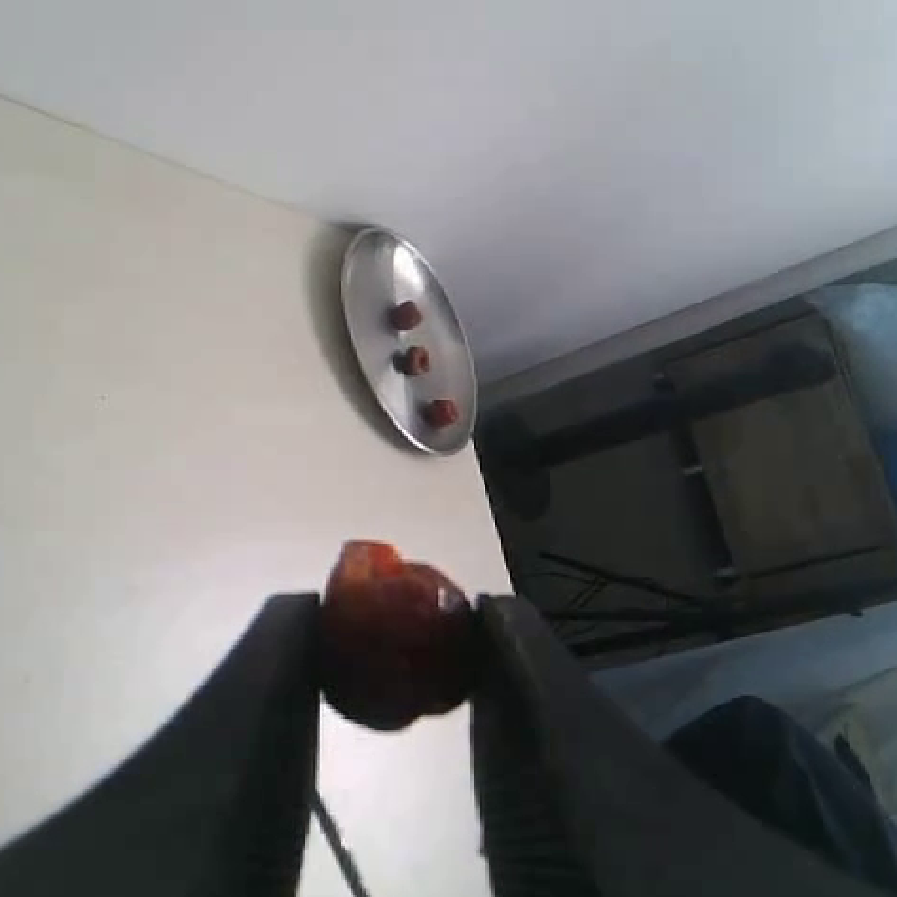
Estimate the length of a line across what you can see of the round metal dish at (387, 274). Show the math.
Actual span ≈ 20.5 cm
Opposite edges: (364, 229), (452, 451)
Span in pixels = √((452 - 364)² + (451 - 229)²) = 239 px
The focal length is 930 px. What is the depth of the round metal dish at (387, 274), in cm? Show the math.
Distance from the camera = focal length · actual span / span in pixels = 930 · 20.5 / 239 = 79.8 cm
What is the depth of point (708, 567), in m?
3.532
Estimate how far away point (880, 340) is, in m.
3.409
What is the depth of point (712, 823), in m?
0.070
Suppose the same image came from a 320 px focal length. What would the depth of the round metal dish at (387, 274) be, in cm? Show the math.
Distance from the camera = focal length · actual span / span in pixels = 320 · 20.5 / 239 = 27.4 cm
